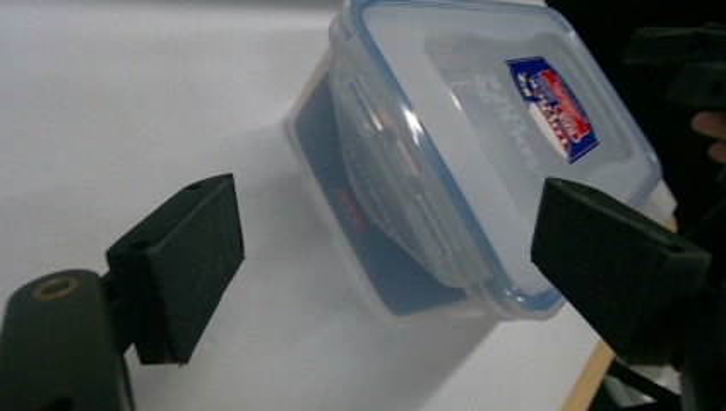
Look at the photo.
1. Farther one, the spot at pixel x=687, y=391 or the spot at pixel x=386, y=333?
spot at pixel x=386, y=333
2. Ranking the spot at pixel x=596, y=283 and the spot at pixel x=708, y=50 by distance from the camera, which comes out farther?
spot at pixel x=708, y=50
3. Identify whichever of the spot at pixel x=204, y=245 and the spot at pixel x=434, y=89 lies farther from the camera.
spot at pixel x=434, y=89
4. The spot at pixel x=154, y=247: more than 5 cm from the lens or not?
Yes
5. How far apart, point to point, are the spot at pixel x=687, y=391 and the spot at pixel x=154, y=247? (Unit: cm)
9.4
